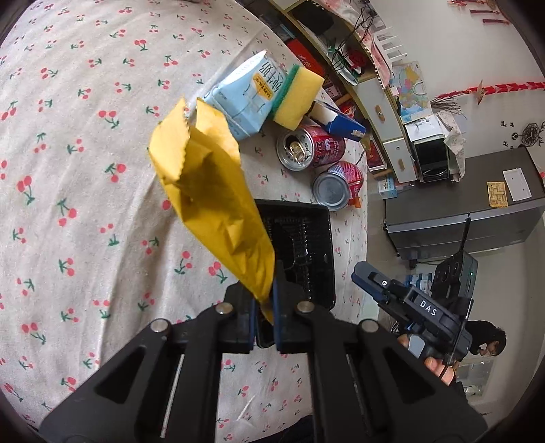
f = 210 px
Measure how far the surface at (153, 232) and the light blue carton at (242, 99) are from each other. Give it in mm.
115 mm or so.
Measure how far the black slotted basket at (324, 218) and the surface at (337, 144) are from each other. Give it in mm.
93 mm or so.
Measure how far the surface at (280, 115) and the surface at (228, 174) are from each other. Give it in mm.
134 mm or so.
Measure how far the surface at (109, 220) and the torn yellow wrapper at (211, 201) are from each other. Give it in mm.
84 mm or so.
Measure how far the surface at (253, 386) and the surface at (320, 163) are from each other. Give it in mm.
242 mm or so.
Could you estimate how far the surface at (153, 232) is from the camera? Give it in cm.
12.3 cm or so.
